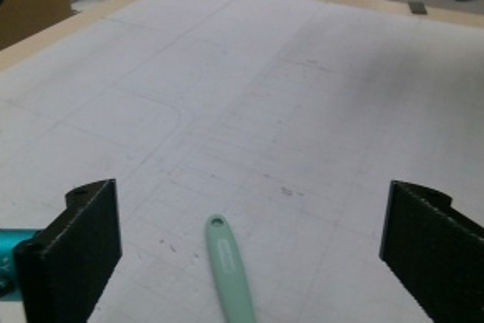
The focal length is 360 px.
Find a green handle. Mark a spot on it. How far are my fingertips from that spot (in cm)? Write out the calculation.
Where the fingertips would meet: pixel (246, 207), depth ≈ 11.4 cm
Green handle: pixel (224, 254), depth ≈ 22.1 cm
Forward = object depth − fingertip depth = 22.1 − 11.4 = 10.7 cm
Right of the fingertips ≈ -0.4 cm
Down from the fingertips ≈ 3.6 cm
Distance = √(forward² + right² + down²) = √(10.7² + (-0.4)² + 3.6²) = 11.3 cm
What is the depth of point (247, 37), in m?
0.441
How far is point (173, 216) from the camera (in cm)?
24.7
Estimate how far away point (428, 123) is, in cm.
31.5
